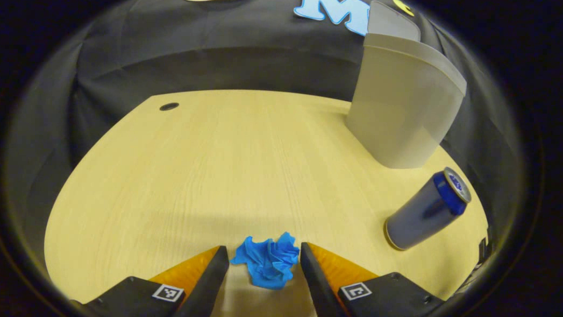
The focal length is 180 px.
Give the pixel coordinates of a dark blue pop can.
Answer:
(426,208)

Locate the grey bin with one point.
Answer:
(406,108)

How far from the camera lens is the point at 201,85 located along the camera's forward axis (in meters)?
0.53

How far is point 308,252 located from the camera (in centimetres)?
11.9

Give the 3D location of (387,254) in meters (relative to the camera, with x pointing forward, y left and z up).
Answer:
(0.156, -0.143, -0.130)

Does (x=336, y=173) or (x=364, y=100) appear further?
(x=364, y=100)

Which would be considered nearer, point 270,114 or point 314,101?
point 270,114

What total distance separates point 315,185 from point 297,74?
1.687 ft

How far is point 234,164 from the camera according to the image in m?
0.24

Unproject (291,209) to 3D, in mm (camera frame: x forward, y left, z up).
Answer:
(195, -13, -68)

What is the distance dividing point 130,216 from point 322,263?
216mm

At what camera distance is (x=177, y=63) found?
438 mm

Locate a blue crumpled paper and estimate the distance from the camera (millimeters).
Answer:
[268, 261], 124 millimeters

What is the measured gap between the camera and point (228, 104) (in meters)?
0.43

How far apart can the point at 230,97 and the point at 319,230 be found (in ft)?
1.55

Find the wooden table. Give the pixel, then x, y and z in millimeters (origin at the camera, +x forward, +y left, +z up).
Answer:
(215, 163), at (237, 96, -8)

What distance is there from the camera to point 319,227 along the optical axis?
0.18 metres

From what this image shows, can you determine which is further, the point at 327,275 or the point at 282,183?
the point at 282,183

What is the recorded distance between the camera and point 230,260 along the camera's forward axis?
0.417 ft

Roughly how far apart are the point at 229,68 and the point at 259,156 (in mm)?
452

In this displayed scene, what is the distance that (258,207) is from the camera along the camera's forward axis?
190 mm
